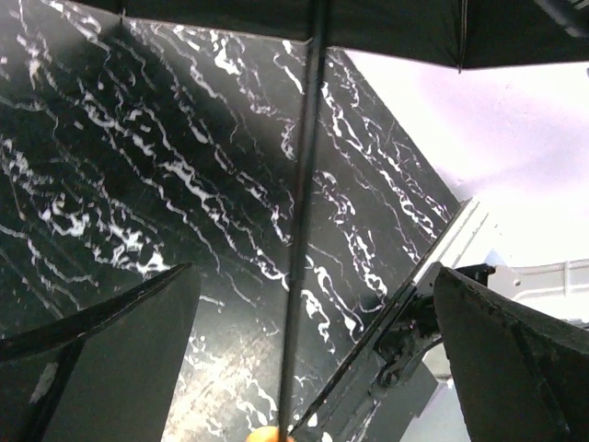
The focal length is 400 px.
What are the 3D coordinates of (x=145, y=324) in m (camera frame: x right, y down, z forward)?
(-0.039, 0.027, 0.107)

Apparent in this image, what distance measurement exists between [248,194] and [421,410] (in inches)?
14.88

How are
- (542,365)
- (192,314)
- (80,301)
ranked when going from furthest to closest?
(80,301), (192,314), (542,365)

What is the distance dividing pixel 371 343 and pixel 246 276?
7.80 inches

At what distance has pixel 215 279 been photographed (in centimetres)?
46.4

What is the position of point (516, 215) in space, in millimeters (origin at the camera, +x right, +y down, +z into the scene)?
(411, -11, 708)

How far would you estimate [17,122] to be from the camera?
1.383 ft

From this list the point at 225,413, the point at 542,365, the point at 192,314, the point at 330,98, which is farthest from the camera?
the point at 330,98

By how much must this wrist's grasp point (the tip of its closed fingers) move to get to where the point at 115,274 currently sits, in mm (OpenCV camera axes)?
(-190, 36, 268)

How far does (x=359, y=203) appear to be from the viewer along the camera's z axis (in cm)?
60.7

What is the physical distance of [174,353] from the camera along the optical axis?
0.128 meters

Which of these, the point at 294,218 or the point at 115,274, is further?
the point at 294,218

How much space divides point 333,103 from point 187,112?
0.247 m

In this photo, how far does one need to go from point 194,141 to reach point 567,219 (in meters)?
0.619

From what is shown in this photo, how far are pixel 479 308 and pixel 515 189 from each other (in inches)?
26.59

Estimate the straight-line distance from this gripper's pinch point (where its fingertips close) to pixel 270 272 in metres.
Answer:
0.355

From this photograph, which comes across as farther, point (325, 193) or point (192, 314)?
point (325, 193)

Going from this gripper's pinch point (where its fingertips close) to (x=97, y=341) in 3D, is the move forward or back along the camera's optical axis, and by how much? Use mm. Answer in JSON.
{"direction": "back", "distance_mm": 64}

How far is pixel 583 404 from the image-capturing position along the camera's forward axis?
0.201 feet

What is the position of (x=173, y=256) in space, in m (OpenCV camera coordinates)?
(-0.134, 0.039, 0.451)

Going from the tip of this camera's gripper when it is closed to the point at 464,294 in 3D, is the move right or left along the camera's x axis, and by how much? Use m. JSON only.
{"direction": "right", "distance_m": 0.044}

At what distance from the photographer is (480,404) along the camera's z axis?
0.335ft

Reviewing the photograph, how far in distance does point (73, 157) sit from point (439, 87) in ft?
1.817

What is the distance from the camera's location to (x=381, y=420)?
0.502 meters

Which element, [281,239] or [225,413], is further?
[281,239]

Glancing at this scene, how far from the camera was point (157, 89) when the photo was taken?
0.509 metres

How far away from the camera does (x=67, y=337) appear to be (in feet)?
0.271
